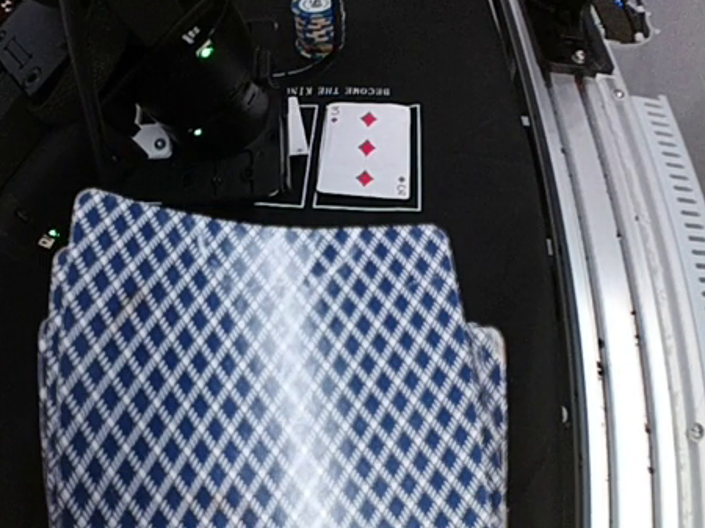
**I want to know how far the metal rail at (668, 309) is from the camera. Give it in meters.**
0.311 meters.

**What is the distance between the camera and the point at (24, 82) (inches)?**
5.4 inches.

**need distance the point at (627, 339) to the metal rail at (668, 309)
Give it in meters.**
0.041 meters.

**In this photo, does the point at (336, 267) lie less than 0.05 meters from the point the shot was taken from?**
No.

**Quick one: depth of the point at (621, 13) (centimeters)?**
45.9 centimeters.

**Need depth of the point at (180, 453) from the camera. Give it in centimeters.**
6.1 centimeters.

